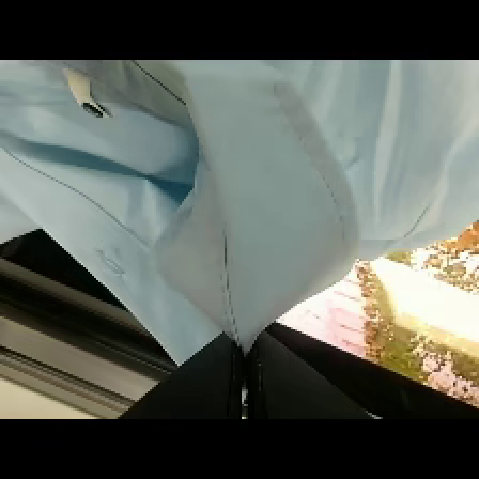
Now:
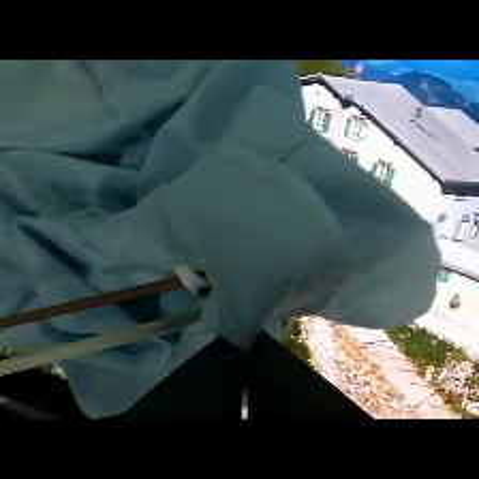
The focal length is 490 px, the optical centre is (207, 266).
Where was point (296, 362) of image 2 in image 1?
on the gripper
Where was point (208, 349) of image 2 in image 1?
on the gripper
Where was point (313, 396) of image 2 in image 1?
on the gripper
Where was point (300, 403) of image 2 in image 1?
on the gripper
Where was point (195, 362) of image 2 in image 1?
on the gripper
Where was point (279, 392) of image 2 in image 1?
on the gripper
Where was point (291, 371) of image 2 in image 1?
on the gripper
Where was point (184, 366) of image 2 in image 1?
on the gripper
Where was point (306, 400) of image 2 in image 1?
on the gripper
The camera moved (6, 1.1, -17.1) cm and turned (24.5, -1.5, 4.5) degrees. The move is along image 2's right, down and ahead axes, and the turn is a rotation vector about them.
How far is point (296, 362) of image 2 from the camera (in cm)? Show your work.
In image 1: it moves with the camera, so can't triangulate
Depth by eye ≈ 13.2 cm
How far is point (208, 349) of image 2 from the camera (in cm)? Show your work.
In image 1: it moves with the camera, so can't triangulate
Depth by eye ≈ 14.2 cm
